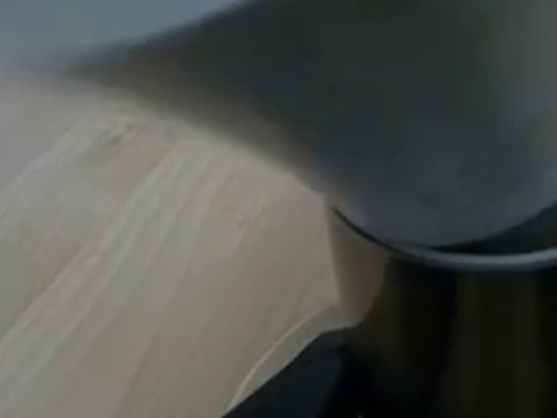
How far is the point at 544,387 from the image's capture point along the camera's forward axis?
81 millimetres

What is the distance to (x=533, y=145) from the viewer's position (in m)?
0.066

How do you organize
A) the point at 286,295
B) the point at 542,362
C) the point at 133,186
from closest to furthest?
the point at 542,362, the point at 286,295, the point at 133,186

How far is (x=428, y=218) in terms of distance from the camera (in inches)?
2.87

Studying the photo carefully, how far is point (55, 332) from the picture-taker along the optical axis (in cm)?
19.4

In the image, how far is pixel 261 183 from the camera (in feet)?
0.746

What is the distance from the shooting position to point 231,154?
243mm

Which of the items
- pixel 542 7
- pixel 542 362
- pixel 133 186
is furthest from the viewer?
pixel 133 186

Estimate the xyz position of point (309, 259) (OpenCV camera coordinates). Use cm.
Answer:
(0.9, 1.3, 19.6)

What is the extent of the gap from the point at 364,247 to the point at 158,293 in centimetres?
12.6

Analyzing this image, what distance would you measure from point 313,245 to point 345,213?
0.395 ft

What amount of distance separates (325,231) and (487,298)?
130 millimetres

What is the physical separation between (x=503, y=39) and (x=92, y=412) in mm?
141

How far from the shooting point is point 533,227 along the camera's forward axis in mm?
74

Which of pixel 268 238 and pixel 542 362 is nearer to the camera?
pixel 542 362

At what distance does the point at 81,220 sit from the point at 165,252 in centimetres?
3.4

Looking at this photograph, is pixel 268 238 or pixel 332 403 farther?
pixel 268 238

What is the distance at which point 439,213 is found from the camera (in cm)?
7.2

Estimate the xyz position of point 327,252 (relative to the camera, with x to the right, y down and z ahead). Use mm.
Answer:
(13, 11, 196)

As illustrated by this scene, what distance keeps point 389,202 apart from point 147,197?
0.168 meters

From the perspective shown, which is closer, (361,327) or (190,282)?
(361,327)

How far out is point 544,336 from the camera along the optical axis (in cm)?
7.6

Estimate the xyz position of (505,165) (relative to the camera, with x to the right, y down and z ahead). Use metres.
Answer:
(0.021, -0.004, 0.067)
